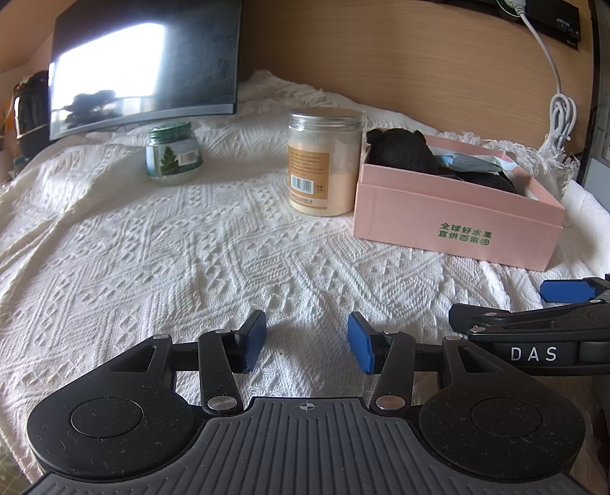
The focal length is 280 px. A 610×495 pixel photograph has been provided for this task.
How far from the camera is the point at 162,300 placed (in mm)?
182

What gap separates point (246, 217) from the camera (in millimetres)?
281

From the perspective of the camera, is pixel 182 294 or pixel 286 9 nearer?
pixel 182 294

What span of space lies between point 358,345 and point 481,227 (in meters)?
0.164

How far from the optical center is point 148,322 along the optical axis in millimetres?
164

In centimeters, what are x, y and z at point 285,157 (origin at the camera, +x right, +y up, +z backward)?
(-3.0, 13.8, -39.6)

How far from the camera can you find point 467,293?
0.619 feet

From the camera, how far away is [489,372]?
0.070 metres

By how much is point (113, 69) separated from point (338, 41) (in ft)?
1.500

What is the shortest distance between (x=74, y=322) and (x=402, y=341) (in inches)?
8.56

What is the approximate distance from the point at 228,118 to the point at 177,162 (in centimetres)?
13.5

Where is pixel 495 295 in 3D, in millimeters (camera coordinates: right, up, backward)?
(149, -34, -186)

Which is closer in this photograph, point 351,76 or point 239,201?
point 239,201

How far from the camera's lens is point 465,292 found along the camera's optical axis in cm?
18.8

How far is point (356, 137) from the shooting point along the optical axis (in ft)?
0.827

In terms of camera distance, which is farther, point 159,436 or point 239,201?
point 239,201

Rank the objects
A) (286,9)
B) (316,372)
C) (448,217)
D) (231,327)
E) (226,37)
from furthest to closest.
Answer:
(286,9) > (226,37) > (448,217) > (231,327) > (316,372)

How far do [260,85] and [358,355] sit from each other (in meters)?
0.452

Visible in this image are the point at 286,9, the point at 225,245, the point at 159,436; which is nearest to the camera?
the point at 159,436

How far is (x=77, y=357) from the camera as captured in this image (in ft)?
0.434

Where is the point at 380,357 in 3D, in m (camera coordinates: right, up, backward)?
(0.028, -0.040, -0.100)

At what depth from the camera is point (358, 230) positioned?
0.812 feet

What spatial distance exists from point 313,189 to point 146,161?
26.0 cm
